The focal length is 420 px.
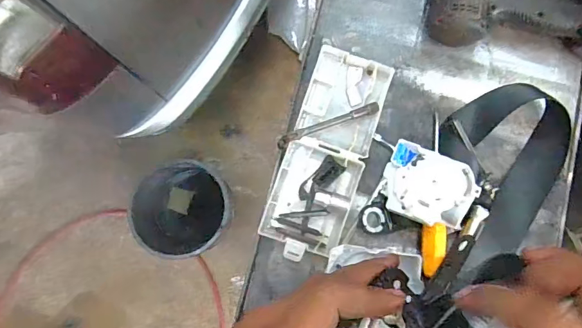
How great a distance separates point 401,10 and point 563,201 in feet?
0.942

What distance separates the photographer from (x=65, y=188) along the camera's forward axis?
1371 millimetres

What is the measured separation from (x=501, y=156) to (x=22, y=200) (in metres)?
1.415

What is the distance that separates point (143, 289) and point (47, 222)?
36.2 cm

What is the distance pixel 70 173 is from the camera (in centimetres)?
136.2

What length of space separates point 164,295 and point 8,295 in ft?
1.625

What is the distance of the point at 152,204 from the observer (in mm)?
1254

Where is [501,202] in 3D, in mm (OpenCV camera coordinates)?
(241, 44, 463)

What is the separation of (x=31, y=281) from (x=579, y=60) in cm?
159.4

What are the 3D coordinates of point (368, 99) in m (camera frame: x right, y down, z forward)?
(0.089, -0.074, 0.475)

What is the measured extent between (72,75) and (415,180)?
0.524m

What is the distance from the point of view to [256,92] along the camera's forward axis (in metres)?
1.442

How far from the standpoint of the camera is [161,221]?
50.14 inches

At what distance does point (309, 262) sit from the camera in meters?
0.468

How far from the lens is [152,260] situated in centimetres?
134.7

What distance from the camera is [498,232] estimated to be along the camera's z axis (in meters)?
0.459

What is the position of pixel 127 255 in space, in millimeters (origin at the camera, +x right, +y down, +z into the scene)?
(-488, 273, 1342)

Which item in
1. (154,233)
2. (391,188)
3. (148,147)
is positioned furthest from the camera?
(148,147)

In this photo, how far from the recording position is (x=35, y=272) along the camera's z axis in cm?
144.0

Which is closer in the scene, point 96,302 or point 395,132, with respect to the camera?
point 395,132

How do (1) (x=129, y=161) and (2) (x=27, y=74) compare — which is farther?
(1) (x=129, y=161)

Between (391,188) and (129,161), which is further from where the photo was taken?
(129,161)

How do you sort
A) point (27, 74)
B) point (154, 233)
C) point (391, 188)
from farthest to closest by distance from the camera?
1. point (154, 233)
2. point (27, 74)
3. point (391, 188)
